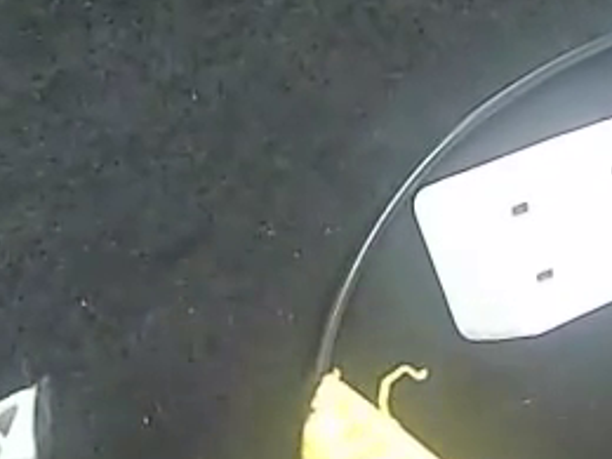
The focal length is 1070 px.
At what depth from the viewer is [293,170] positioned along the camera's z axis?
0.189 m

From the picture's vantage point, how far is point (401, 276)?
194mm

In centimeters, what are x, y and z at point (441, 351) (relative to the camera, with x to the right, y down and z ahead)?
(2.4, 2.2, 19.5)

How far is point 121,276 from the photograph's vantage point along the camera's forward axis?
0.574ft

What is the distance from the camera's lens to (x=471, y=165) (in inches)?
7.96

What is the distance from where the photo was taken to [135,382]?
0.173 meters

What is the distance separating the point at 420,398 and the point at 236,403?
0.112 ft

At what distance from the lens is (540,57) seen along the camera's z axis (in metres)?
0.211

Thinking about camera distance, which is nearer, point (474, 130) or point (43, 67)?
point (43, 67)

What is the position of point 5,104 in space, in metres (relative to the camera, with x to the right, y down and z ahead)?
(-0.049, -0.021, 0.172)

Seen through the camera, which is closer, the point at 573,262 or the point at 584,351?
the point at 573,262

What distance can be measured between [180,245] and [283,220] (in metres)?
0.019

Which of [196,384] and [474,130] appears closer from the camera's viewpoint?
[196,384]

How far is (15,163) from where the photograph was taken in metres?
0.171

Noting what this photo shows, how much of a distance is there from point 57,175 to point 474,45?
0.270 ft

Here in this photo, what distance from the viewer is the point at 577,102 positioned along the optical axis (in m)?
0.213

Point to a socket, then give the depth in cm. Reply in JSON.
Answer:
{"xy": [568, 222], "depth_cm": 18.5}

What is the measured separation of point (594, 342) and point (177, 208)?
0.272 feet
